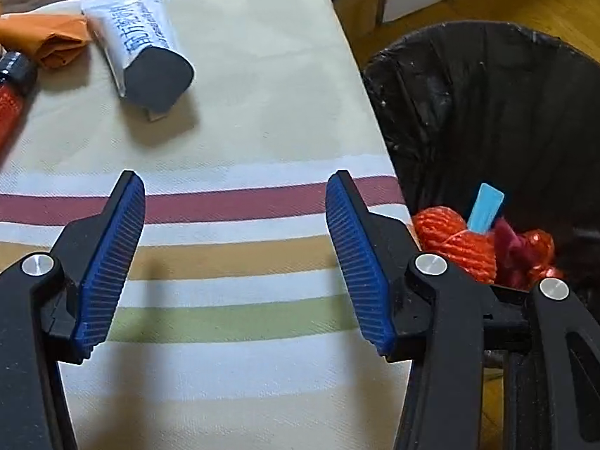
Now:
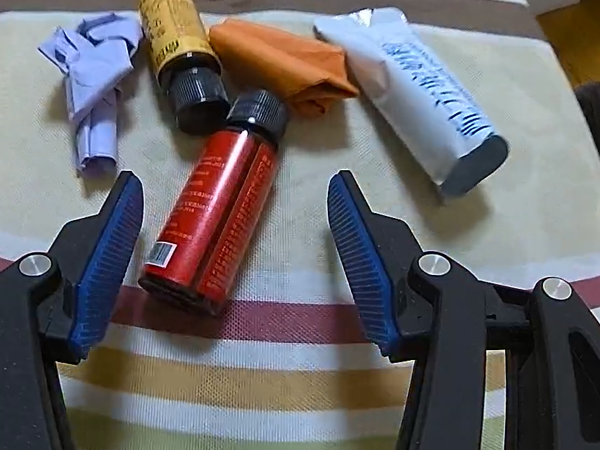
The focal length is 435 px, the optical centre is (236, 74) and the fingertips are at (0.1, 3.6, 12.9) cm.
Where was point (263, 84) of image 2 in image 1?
[20, 50]
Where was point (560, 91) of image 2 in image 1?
[314, 20]
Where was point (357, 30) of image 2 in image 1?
[108, 2]
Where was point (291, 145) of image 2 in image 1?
[41, 90]
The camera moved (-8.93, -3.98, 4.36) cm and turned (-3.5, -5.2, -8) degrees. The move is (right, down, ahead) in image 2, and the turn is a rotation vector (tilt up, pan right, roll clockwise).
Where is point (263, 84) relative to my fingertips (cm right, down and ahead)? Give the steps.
In image 1: (20, 50)
Lens distortion: too large to triangulate
Depth by eye ≈ 14.7 cm
Right of the camera = (x - centre x) * depth / focal length = (263 - 236) * 14.7 / 435 = 0.9 cm
Down from the camera = (y - centre y) * depth / focal length = (84 - 74) * 14.7 / 435 = 0.3 cm
Offset = (right, down, depth) - fingertips = (0.9, 0.3, 14.7) - (0.1, 3.6, 12.9) = (0.8, -3.3, 1.8) cm
Between the fingers? no
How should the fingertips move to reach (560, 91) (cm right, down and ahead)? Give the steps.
In image 1: (314, 20)
Lens distortion: too large to triangulate
Depth by eye ≈ 16.2 cm
Right of the camera ≈ 15.2 cm
Down from the camera ≈ 0.8 cm
Offset = (right, down, depth) - fingertips = (15.2, 0.8, 16.2) - (0.1, 3.6, 12.9) = (15.1, -2.8, 3.3) cm
Between the fingers? no
